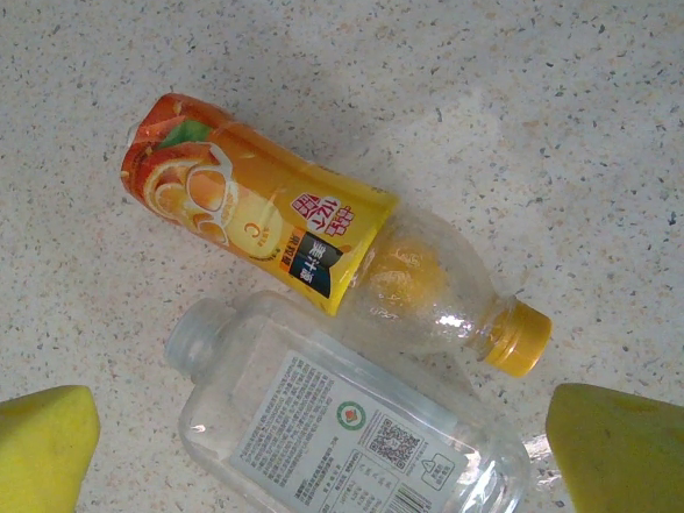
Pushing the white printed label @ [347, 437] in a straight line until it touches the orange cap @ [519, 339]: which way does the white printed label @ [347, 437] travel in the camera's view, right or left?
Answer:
right
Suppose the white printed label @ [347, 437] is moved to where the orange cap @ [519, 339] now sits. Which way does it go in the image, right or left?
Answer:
right
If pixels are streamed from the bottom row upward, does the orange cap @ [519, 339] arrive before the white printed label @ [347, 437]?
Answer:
no
